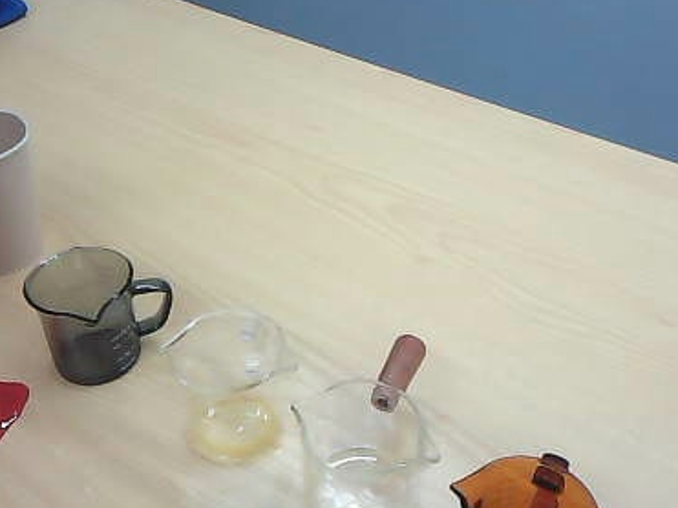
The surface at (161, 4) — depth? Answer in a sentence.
The camera sees the surface at (161, 4) at a depth of 0.94 m.
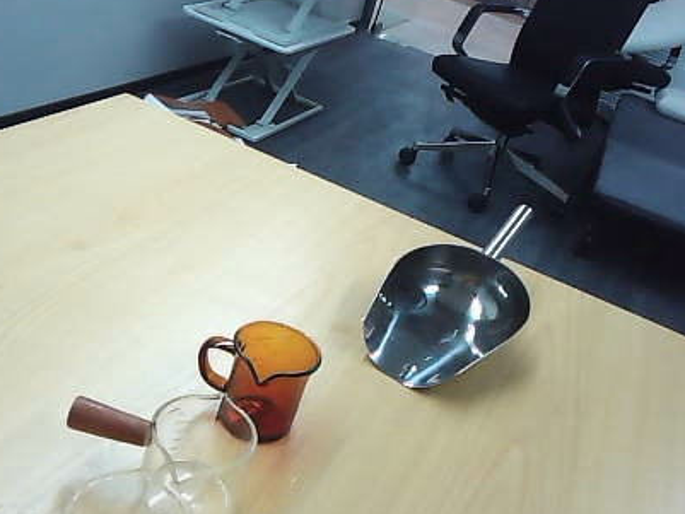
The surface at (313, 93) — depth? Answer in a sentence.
The camera sees the surface at (313, 93) at a depth of 3.87 m.
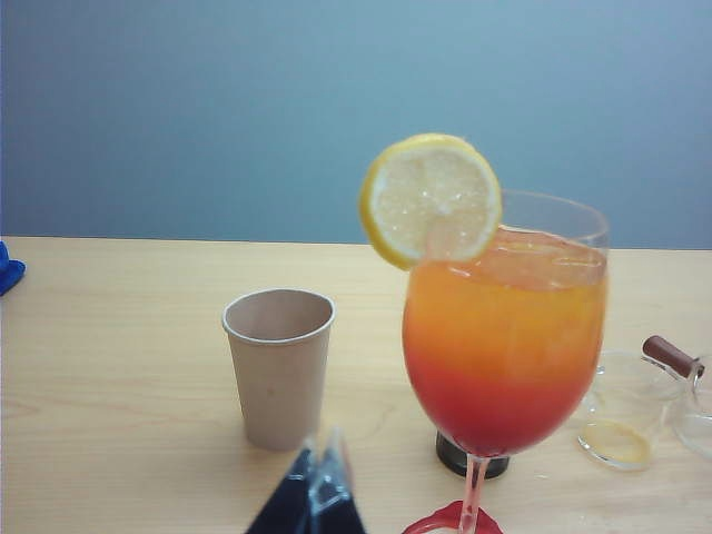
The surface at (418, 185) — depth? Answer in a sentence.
The camera sees the surface at (418, 185) at a depth of 0.18 m.
